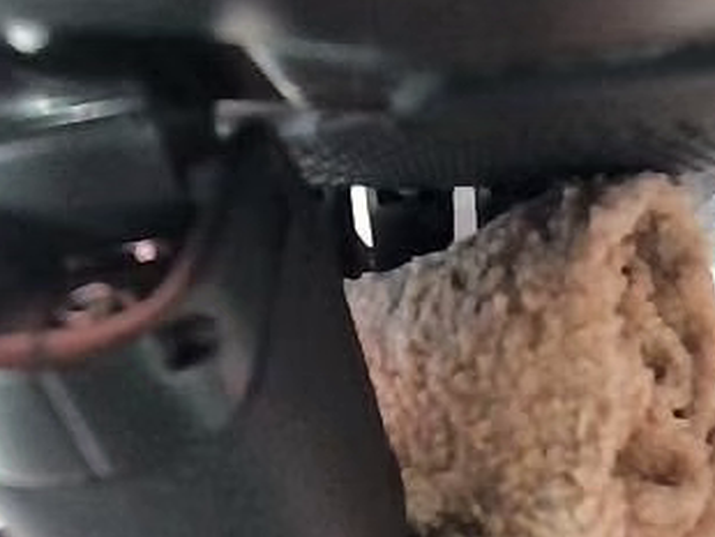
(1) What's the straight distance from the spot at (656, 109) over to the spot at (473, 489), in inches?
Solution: 1.7
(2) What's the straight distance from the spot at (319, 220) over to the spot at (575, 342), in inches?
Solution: 1.1
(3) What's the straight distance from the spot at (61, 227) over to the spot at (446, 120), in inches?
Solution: 1.3
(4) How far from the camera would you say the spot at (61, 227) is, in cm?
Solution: 5.9
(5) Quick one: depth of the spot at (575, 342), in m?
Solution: 0.071
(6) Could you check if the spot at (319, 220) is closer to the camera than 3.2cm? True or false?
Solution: False.
